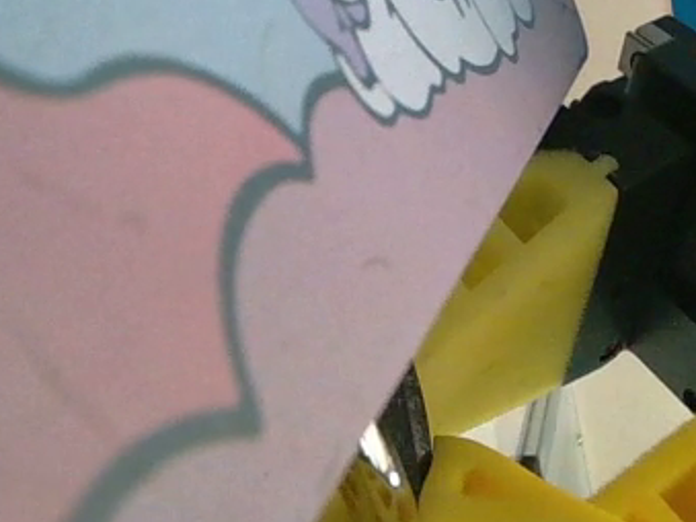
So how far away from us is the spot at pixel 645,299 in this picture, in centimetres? 16.0 cm from the camera.
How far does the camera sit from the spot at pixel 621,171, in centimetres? Close to 12.5 cm.
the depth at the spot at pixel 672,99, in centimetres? Roughly 13.3 cm from the viewpoint.
